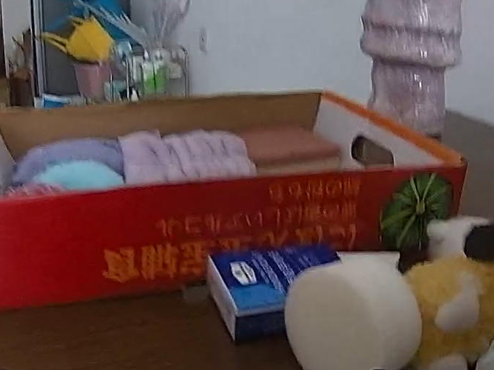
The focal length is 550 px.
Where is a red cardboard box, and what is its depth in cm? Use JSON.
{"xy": [123, 241], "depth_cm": 29.3}
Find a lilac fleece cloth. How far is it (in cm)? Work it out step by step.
Pixel: (196, 155)
Endpoints: (124, 159), (246, 151)
Apparent span = √((246 − 124)² + (159 − 151)²) = 122 px
True span ≈ 9.5 cm
Depth = focal length × true span ÷ apparent span = 550 × 9.5 ÷ 122 = 42.8 cm
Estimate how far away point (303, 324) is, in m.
0.243
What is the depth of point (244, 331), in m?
0.272
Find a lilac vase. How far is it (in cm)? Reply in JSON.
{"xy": [410, 41], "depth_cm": 59.6}
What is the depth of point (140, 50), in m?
2.160
